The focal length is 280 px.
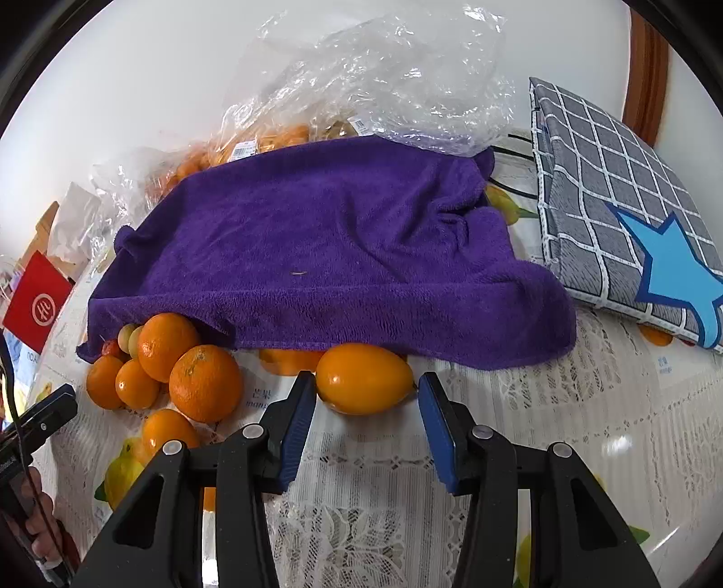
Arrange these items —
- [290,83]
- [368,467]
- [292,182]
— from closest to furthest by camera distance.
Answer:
1. [368,467]
2. [292,182]
3. [290,83]

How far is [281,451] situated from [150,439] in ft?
0.294

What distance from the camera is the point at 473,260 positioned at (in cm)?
15.1

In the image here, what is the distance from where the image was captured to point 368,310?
0.122 meters

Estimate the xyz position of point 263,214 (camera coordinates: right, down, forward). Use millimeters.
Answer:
(-94, -86, 233)

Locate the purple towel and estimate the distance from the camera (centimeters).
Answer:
[326,252], 18.6 centimeters

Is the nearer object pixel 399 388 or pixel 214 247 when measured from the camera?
pixel 399 388

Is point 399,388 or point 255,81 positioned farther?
point 255,81

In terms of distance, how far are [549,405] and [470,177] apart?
0.154 m

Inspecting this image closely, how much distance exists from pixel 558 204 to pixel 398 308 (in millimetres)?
166

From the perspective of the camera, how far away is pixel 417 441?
0.368 ft

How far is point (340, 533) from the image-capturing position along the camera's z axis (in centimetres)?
9.0

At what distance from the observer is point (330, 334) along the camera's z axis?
0.136m

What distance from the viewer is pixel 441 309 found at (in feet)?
0.375

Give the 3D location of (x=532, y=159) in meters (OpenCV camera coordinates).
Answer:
(0.192, -0.172, 0.246)

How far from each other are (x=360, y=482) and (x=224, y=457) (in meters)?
0.065

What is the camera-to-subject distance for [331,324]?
13.1cm

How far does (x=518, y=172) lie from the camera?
23.4cm
